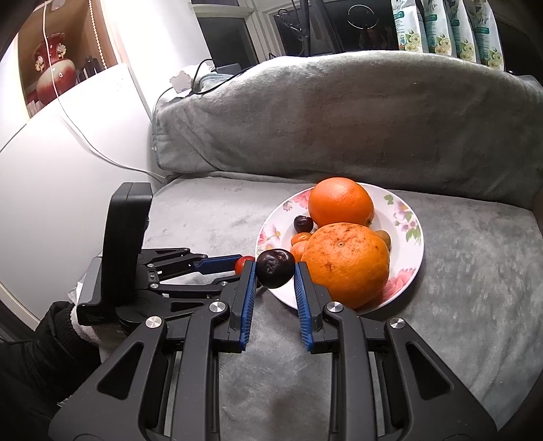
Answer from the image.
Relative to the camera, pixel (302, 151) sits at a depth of 31.0 cm.
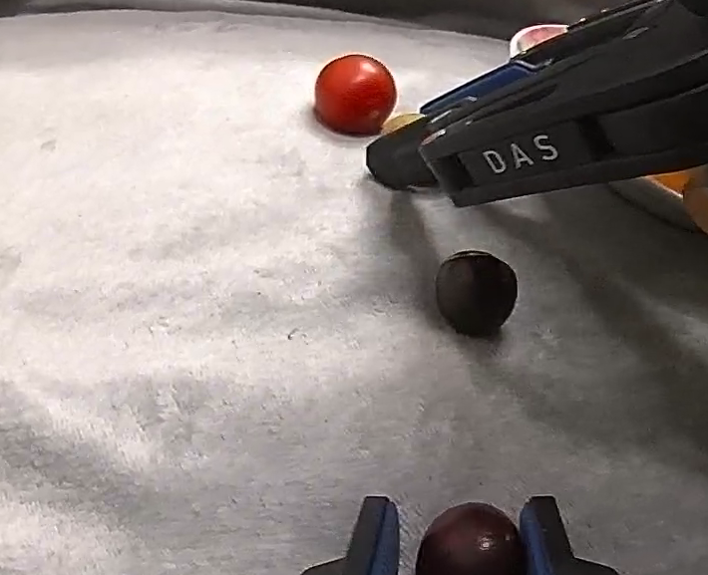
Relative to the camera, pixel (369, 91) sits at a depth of 22.7 cm.
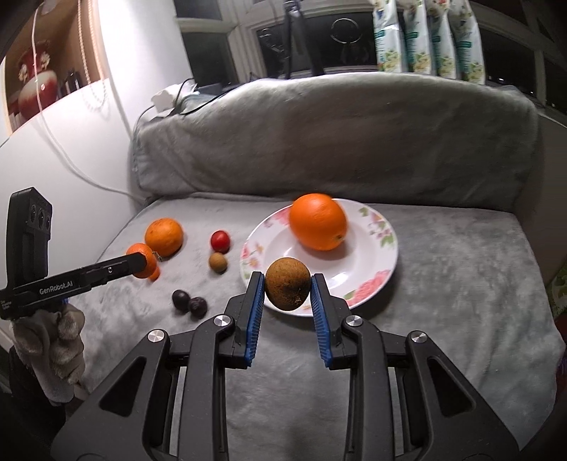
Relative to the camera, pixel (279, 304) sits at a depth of 11.6 cm.
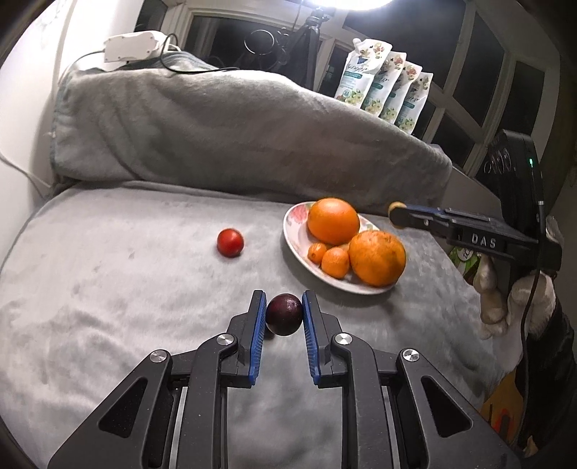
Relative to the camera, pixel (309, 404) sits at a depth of 14.7 cm.
